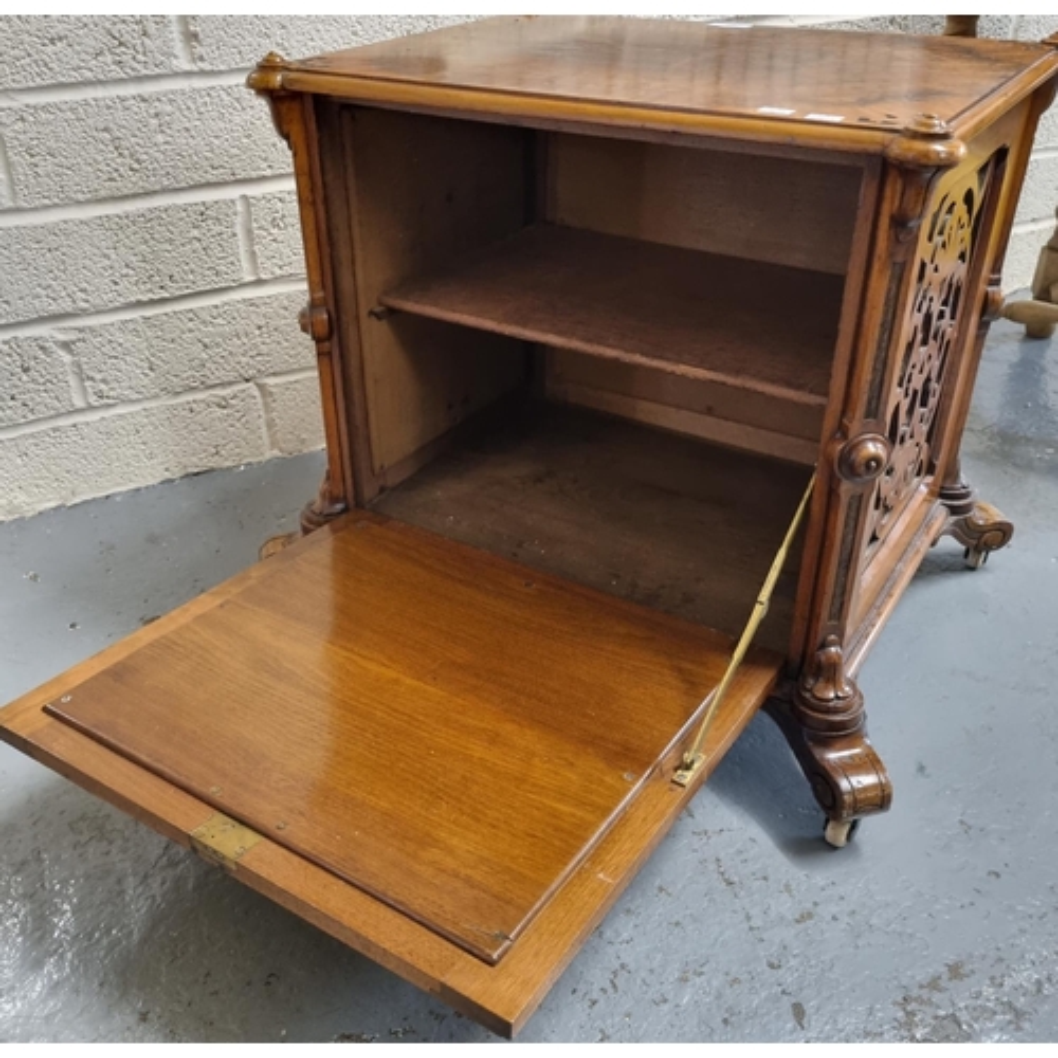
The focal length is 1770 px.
Operator: The brass rod at (743, 640) width, in m? Answer in JSON.
Robot: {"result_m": 0.01}
Operator: Give the true size of the carved wooden column at (316, 276) along its longest axis. In m, please. Answer in JSON.
Robot: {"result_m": 0.46}
Operator: Depth of the scrolled foot at (834, 743) from the viewer, in m? Answer in JSON.
Robot: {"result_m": 1.69}
Operator: What is the depth value of the carved wooden column at (316, 276), in m? Answer in JSON.
Robot: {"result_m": 1.77}
